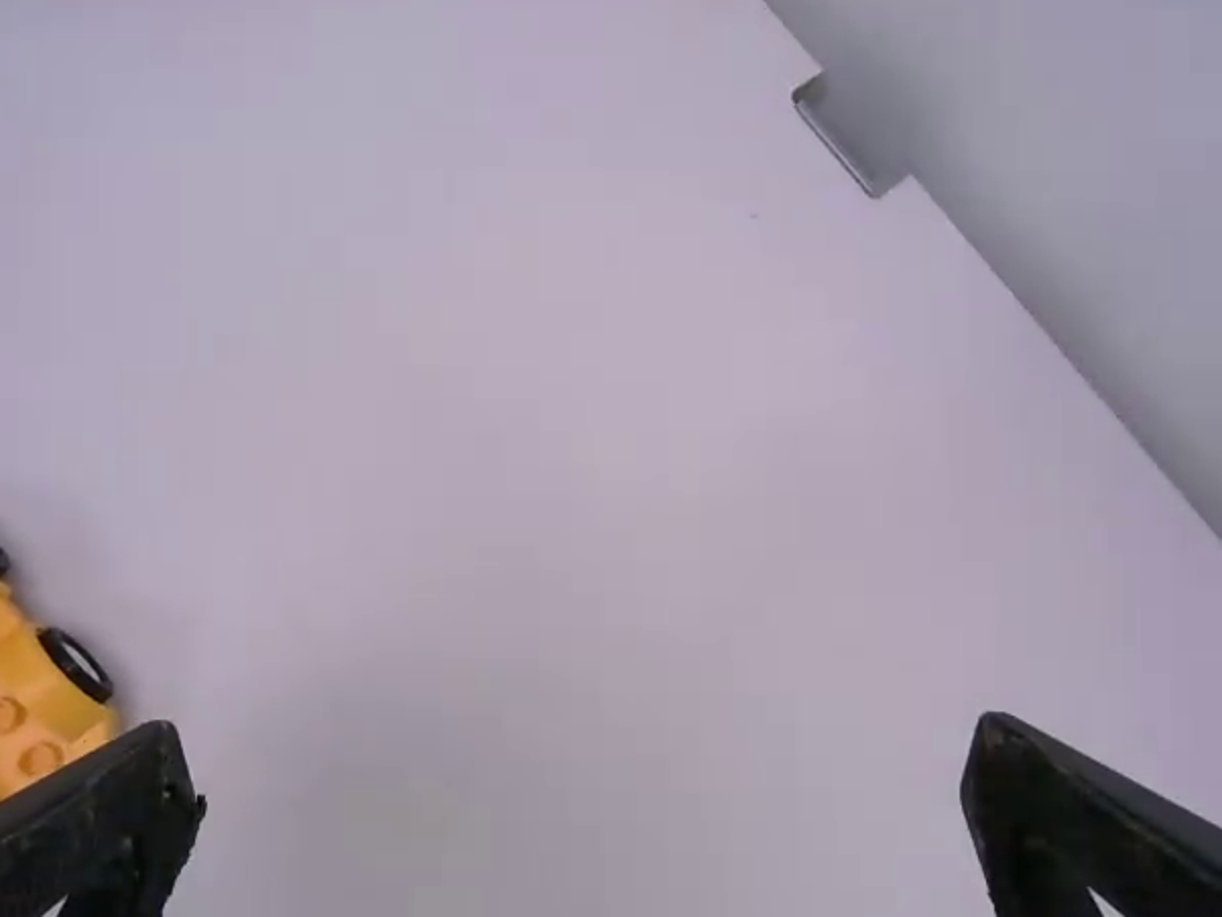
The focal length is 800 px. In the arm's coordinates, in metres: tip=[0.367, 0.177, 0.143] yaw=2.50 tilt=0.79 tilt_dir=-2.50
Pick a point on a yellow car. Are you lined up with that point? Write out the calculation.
Yellow car: at (13, 692)
Spot straight below the gripper: (432, 733)
Offset right in the image ≈ -0.115 m
Offset up in the image ≈ 0.012 m
Image right, in the arm's axes = (cos(yaw), sin(yaw)) = (cos(2.50), sin(2.50)) = (-0.801, 0.598)
Image up, in the arm's axes = (-sin(yaw), cos(yaw)) = (-0.598, -0.801)
Move = offset right · image right + offset up · image up = -0.115 · (-0.801, 0.598) + 0.012 · (-0.598, -0.801) = (0.085, -0.078) m
New position = tip + move = (0.367, 0.177) + (0.085, -0.078) = (0.452, 0.099) m
Length of the move = √(0.085² + (-0.078)²) = 0.115 m
Lined up (within 0.02 m)? 0.115 ≥ 0.02, so no
